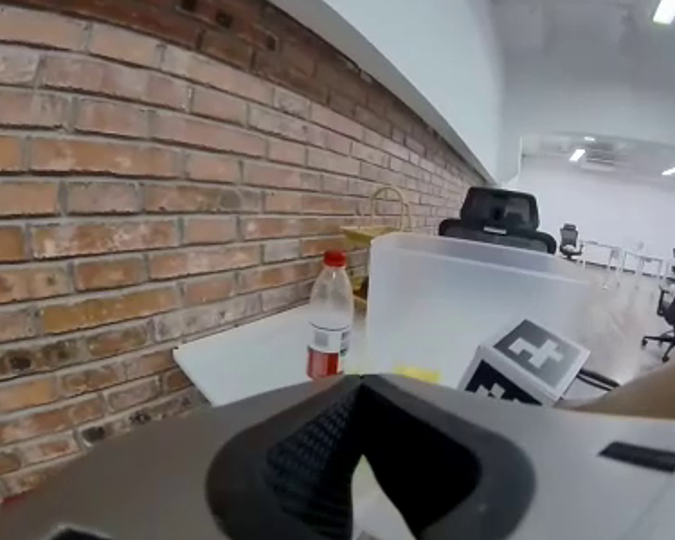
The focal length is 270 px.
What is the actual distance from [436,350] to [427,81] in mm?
850

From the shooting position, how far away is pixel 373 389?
9.8cm

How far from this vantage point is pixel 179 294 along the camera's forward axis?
1.482 feet

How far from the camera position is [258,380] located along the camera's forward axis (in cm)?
41.1

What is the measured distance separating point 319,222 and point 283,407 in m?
0.65

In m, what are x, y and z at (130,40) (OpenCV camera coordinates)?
(-0.315, -0.333, 0.262)

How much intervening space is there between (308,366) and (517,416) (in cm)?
34.3

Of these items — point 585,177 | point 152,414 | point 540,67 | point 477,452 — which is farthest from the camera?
point 585,177

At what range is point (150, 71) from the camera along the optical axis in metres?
0.30

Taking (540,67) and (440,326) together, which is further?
(540,67)

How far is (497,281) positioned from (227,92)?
544mm

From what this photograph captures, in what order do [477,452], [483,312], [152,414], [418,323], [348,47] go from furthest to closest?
[348,47]
[152,414]
[418,323]
[483,312]
[477,452]

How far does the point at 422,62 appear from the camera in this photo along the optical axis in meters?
0.69

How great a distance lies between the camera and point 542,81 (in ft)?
6.82

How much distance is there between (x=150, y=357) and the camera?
1.402 ft

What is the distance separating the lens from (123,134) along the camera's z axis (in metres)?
0.31

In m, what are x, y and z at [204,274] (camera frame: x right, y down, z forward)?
(-0.250, 0.012, 0.482)

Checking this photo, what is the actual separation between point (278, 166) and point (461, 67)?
3.767ft

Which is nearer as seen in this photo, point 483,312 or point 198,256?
point 483,312

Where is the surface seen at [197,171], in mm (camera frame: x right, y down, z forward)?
(-246, -167, 422)

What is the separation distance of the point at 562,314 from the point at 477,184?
8.145 feet

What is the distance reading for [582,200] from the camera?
4465 millimetres
